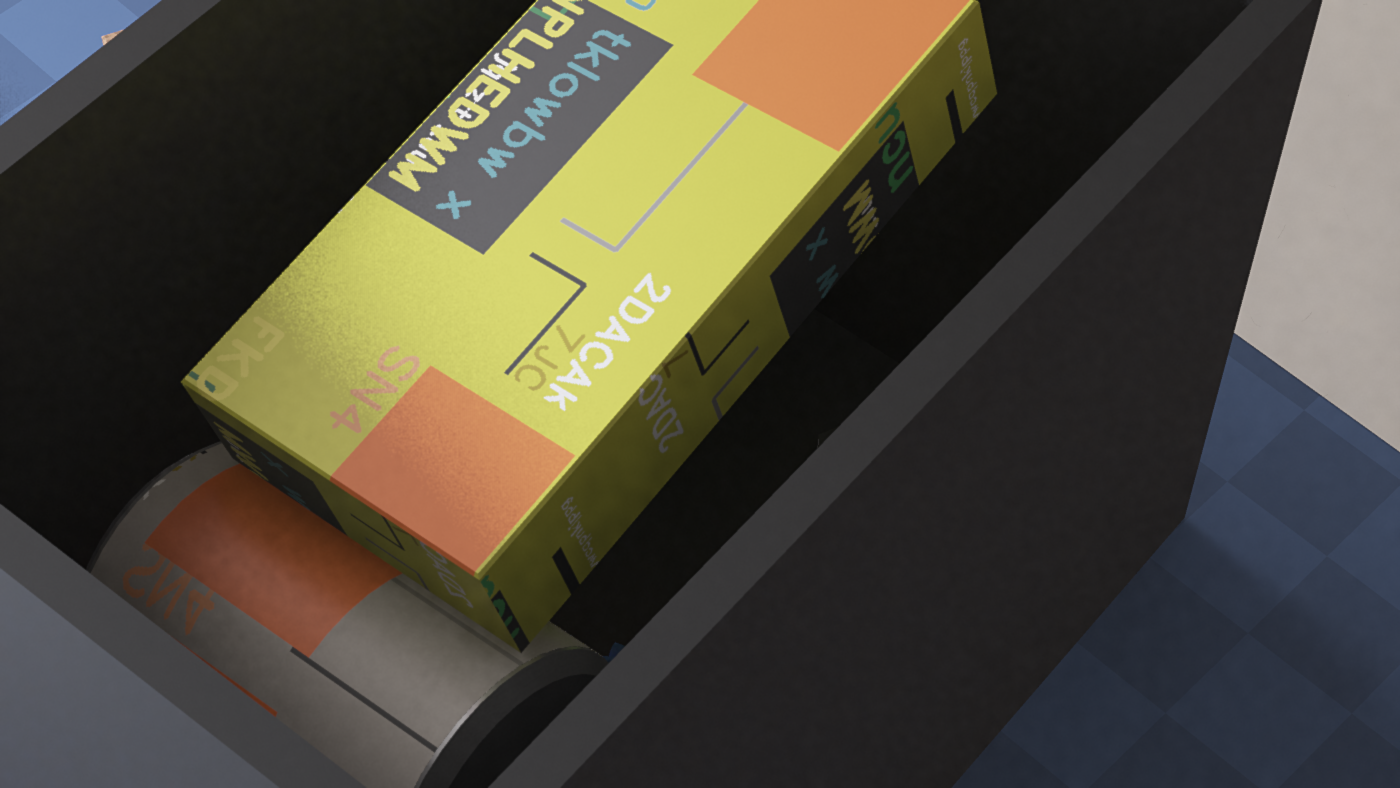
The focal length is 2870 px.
**Question:** Is the surface at 178,372 less than 170 centimeters out from the lens? Format: JSON
**Answer:** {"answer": true}

**Question:** Not the pixel distance, the real one: how far is the box at 582,276 from the surface at 1151,364? Give it in centimeters. Format: JSON
**Answer:** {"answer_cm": 16.5}

**Question:** What's the distance to the box at 582,276 from the camera position? Give it in centimeters. Format: JSON
**Answer:** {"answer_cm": 62.0}

**Question:** Give the depth of the surface at 309,321 relative to the camera. Give it in centimeters. Format: JSON
**Answer:** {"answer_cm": 62.9}

**Question:** What's the depth of the surface at 73,667 in this frame? Give it in centimeters. Format: JSON
**Answer:** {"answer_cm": 57.0}

